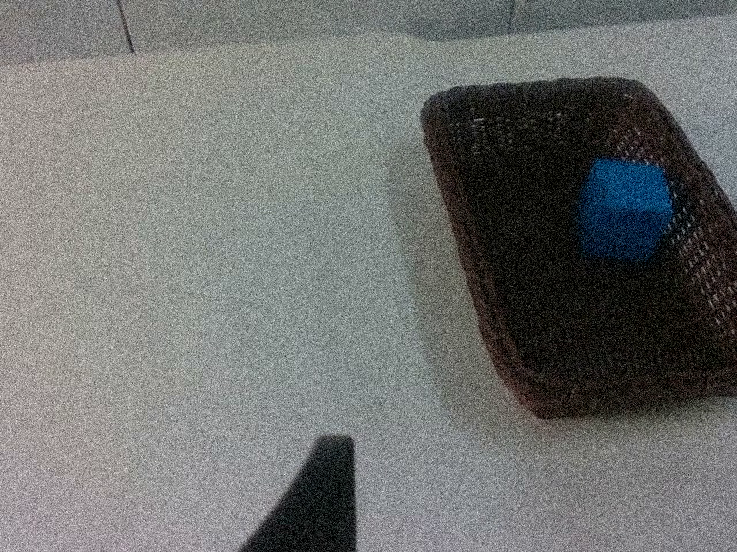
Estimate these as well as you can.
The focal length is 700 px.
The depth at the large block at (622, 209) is 48.5cm.
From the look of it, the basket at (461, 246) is 45.6cm from the camera.
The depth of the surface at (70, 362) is 47.2cm.
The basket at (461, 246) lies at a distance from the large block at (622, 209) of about 12.0cm.
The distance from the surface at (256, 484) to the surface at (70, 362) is 15.7cm.
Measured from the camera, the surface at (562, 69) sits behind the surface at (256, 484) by 29.6cm.
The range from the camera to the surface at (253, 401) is 45.4cm.
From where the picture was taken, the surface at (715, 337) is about 47.3cm away.
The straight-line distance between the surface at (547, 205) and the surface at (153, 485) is 35.5cm.
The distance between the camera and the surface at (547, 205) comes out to 56.4cm.
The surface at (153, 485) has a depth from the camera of 41.7cm.
